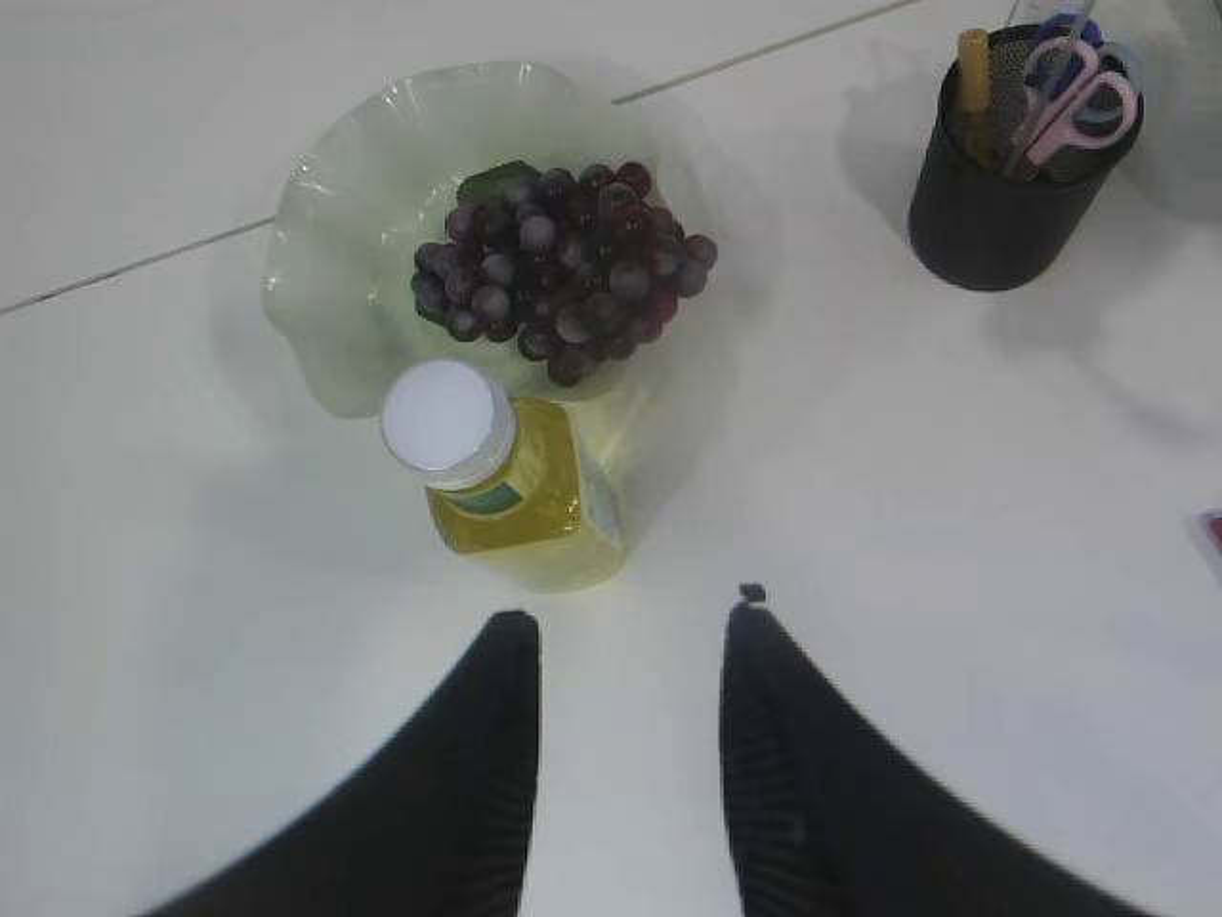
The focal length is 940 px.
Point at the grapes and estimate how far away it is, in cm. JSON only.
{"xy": [552, 277], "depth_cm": 46.4}
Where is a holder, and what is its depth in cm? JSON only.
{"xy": [1012, 174], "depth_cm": 43.7}
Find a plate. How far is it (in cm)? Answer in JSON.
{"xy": [316, 213], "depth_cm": 52.4}
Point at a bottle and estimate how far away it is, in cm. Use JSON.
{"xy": [499, 470], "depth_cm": 31.6}
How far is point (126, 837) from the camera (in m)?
0.480
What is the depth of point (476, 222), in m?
0.479
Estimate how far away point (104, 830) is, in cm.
48.3
